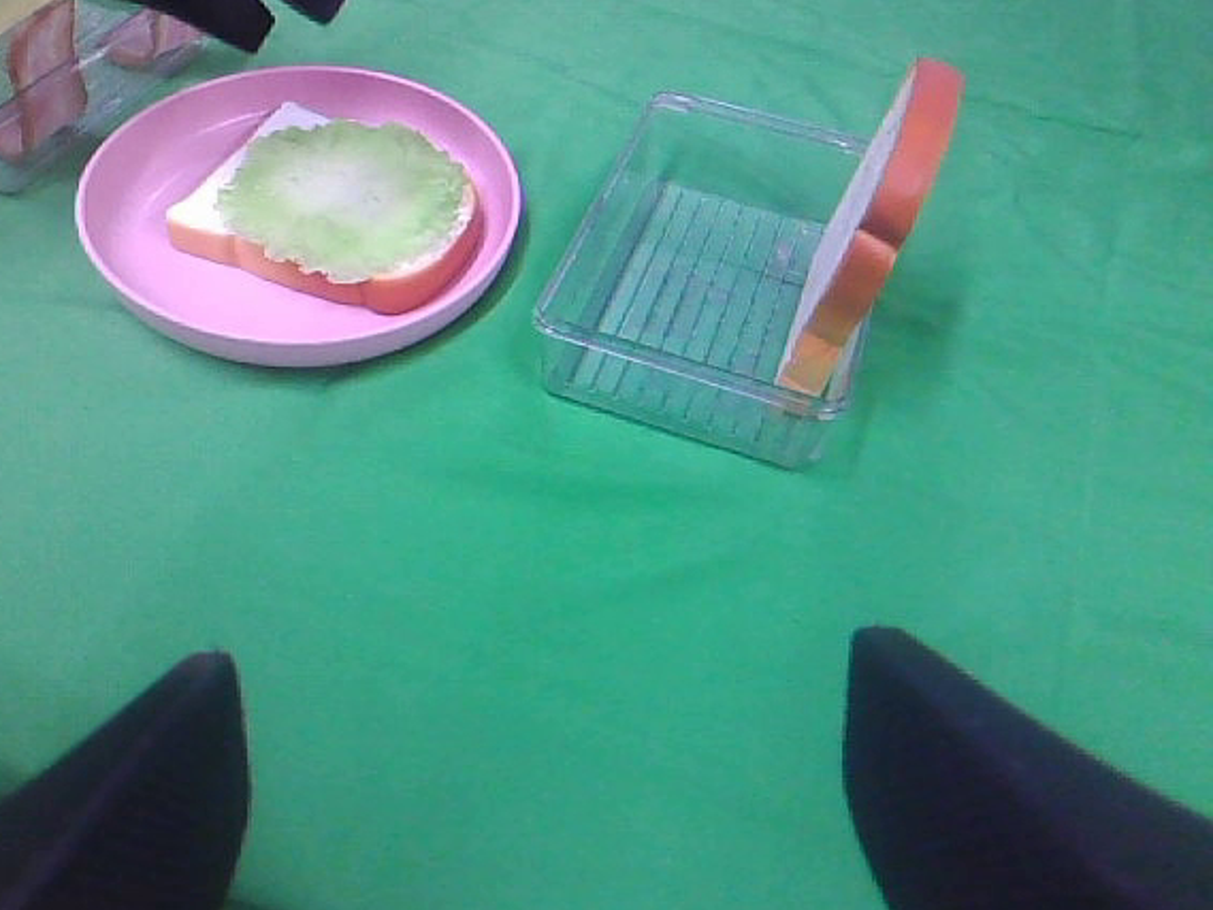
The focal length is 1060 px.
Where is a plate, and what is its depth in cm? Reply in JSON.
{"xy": [220, 310], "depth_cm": 48.9}
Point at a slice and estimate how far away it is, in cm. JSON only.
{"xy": [344, 209], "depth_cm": 49.6}
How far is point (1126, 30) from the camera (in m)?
0.720
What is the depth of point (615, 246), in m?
0.534
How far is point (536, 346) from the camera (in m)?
0.489
